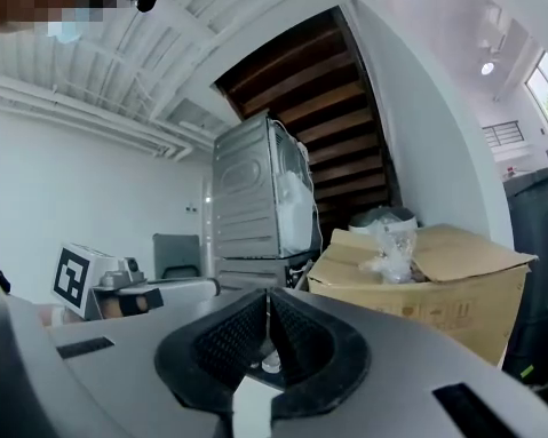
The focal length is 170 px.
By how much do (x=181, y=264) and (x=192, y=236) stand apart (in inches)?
16.21

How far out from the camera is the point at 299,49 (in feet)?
3.264

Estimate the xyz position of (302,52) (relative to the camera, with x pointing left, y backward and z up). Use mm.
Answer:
(-236, -1019, 1342)

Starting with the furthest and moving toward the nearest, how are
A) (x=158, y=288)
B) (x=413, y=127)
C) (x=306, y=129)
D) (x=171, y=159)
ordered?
(x=171, y=159) > (x=306, y=129) > (x=413, y=127) > (x=158, y=288)

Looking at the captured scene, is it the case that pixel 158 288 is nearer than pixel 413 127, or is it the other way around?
pixel 158 288

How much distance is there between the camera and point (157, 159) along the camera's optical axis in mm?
2045

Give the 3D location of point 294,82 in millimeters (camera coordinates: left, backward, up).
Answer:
(-185, -1248, 1196)

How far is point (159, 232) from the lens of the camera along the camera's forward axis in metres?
2.003

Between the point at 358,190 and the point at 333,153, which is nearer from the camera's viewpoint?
the point at 333,153

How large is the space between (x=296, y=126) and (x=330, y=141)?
0.389 m

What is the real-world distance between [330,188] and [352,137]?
28.18 inches

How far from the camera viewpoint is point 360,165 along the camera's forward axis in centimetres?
175.2

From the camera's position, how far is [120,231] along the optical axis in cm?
161.9

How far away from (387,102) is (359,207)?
130.3 cm

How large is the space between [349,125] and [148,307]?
181.3 cm

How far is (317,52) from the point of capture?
3.340 feet

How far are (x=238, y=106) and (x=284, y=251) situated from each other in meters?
1.502

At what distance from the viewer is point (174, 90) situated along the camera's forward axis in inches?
45.85

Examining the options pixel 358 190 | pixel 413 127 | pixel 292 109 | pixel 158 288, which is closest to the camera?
pixel 158 288

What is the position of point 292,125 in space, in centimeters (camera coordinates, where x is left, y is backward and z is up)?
(-18.7, -158.7, 94.7)

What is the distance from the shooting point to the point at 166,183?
2.142m

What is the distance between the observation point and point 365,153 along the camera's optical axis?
1.693 m

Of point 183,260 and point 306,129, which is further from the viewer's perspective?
point 183,260
